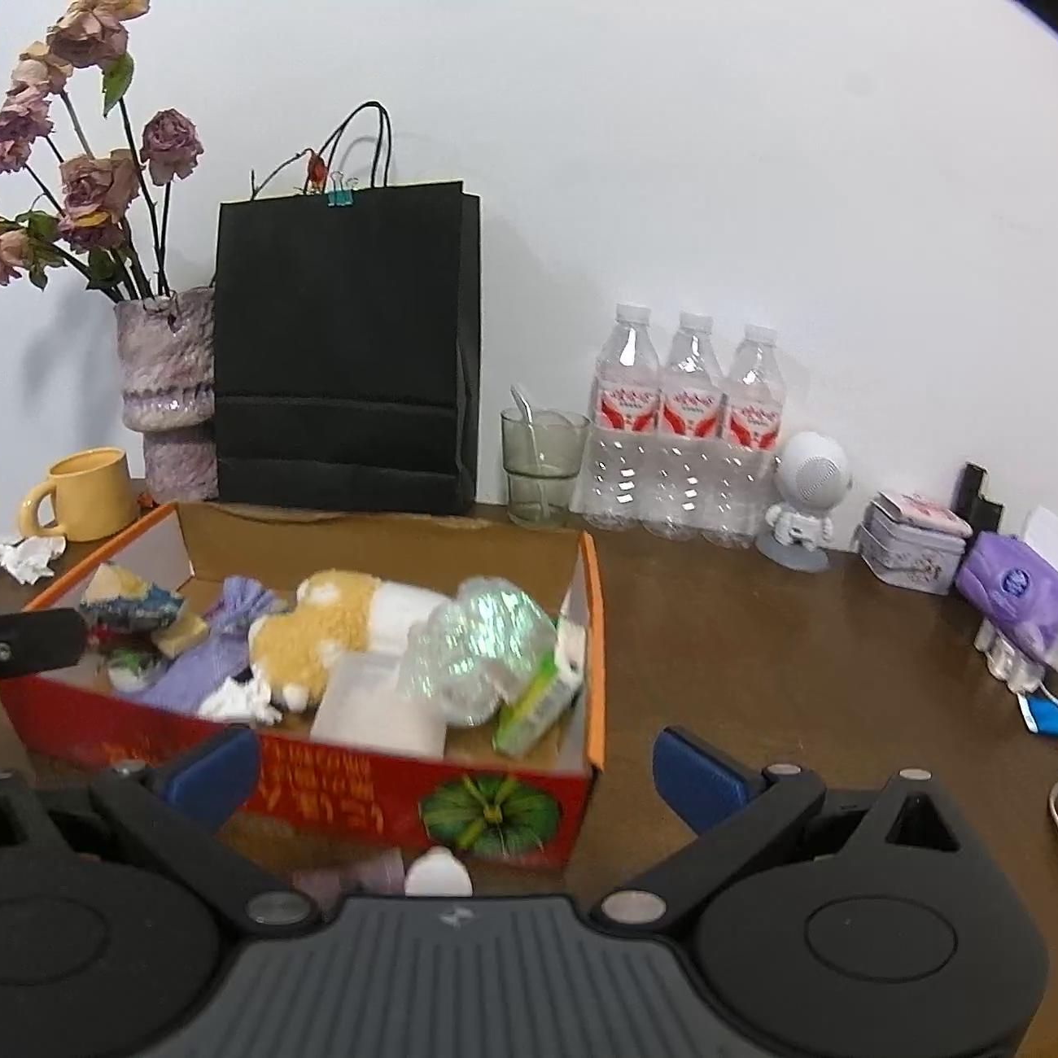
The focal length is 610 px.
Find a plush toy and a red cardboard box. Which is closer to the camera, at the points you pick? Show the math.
Plush toy: at (342, 611), depth: about 35.0 cm
Red cardboard box: at (527, 806), depth: about 23.1 cm
Compare the depths: 23.1 < 35.0
Closer: red cardboard box
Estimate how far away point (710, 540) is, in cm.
59.3
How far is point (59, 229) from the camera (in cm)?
39.6
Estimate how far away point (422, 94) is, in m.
0.471
